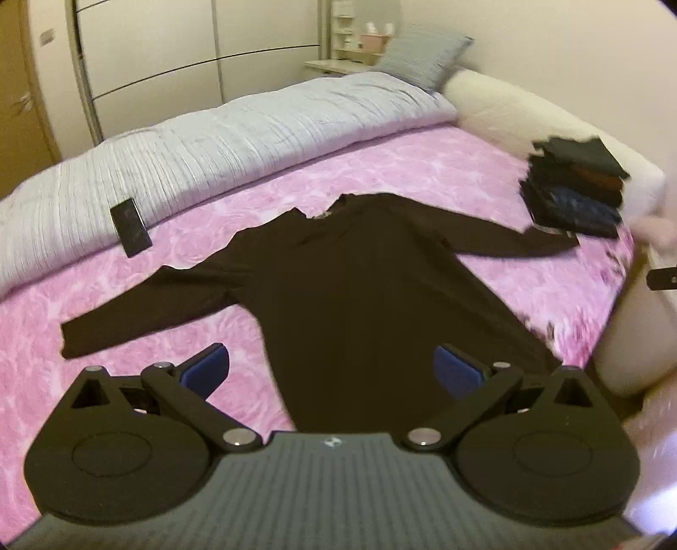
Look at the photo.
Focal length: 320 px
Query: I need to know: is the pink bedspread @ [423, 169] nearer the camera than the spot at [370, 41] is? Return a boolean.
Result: true
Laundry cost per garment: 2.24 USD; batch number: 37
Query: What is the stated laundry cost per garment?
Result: 2.24 USD
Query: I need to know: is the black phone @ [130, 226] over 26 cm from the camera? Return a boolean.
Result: true
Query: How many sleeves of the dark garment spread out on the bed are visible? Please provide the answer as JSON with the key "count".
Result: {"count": 2}
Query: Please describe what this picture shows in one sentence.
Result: A dark long-sleeved garment is laid out on a bed with a pink patterned cover, alongside a rolled pale duvet, a black phone and a stack of folded dark clothes, with a two-jawed gripper in the foreground.
